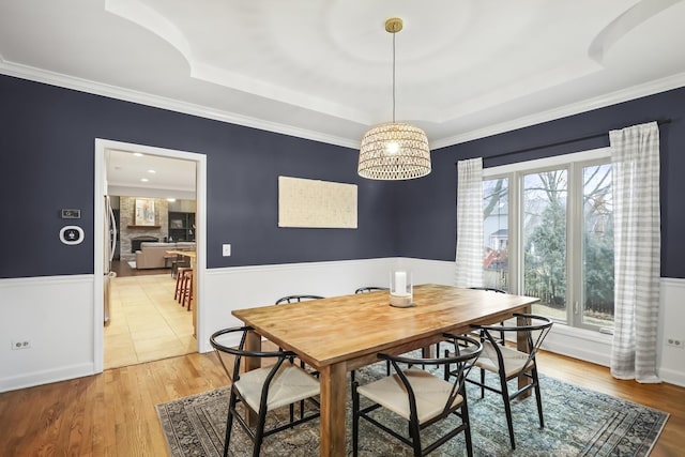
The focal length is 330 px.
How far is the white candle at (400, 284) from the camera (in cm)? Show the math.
Edge pixels: (400, 271), (400, 295)
Real size ≈ 18.0 cm
Size in pixels = 295 − 271 = 24 px
Distance from the camera = focal length × real size / size in pixels = 330 × 18.0 / 24 = 247.5 cm
